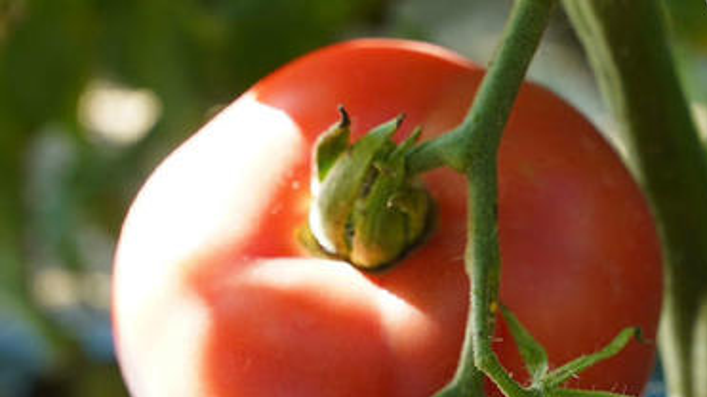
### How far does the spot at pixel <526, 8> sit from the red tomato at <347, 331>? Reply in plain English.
The distance separating the red tomato at <347, 331> and the spot at pixel <526, 8> is roughly 5.4 centimetres.

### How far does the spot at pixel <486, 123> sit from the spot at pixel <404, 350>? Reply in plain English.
The distance separating the spot at pixel <404, 350> and the spot at pixel <486, 123> is roughly 3.6 centimetres.

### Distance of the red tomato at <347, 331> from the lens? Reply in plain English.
The red tomato at <347, 331> sits 31.1 centimetres from the camera.

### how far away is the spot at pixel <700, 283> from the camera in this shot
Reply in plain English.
The depth of the spot at pixel <700, 283> is 37.6 centimetres.

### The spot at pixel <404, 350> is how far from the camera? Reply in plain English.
From the look of it, the spot at pixel <404, 350> is 31.0 centimetres from the camera.

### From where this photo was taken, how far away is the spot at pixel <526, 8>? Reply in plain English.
Relative to the camera, the spot at pixel <526, 8> sits at a depth of 30.2 centimetres.

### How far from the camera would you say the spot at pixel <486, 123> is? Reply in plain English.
From where the picture was taken, the spot at pixel <486, 123> is about 29.8 centimetres away.

